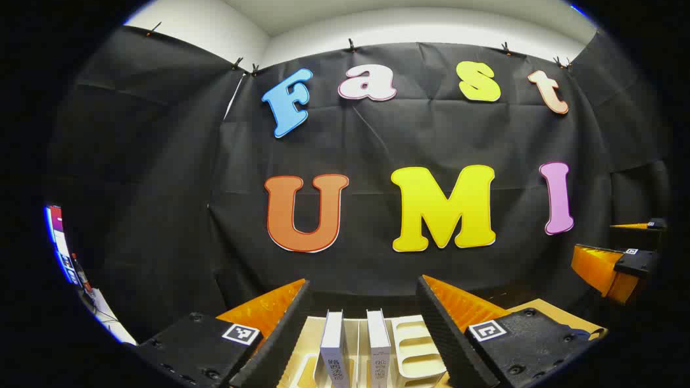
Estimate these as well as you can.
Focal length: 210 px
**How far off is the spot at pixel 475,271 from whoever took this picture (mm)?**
549

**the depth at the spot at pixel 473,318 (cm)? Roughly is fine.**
7

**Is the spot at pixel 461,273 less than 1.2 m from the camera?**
yes

